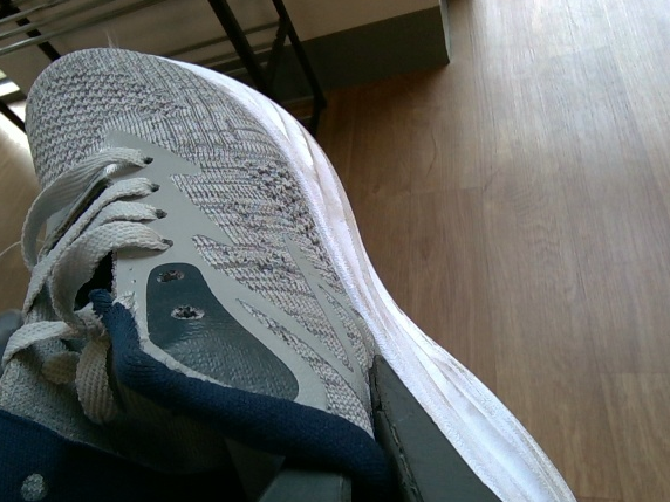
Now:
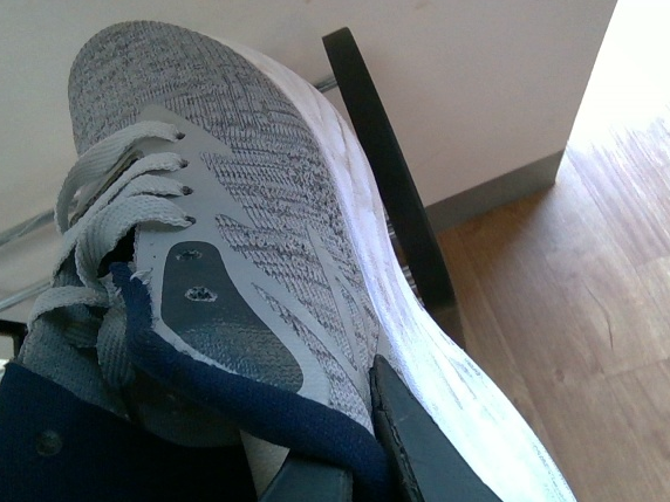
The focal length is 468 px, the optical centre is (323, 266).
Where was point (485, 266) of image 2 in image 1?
hidden
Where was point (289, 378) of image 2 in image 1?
on the gripper
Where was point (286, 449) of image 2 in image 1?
on the gripper
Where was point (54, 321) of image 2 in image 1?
on the gripper
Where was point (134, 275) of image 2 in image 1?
on the gripper
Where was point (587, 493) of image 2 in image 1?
out of view
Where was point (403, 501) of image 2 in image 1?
on the gripper
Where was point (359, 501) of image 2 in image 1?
on the gripper
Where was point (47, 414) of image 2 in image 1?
on the gripper
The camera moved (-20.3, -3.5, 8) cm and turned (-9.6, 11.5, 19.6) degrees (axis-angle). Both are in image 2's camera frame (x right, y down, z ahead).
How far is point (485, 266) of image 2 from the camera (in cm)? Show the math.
Match in image 1: hidden, so can't triangulate
Depth by eye ~ 73.9 cm
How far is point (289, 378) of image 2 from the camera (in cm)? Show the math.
Match in image 1: it moves with the camera, so can't triangulate
Depth by eye ~ 7.1 cm
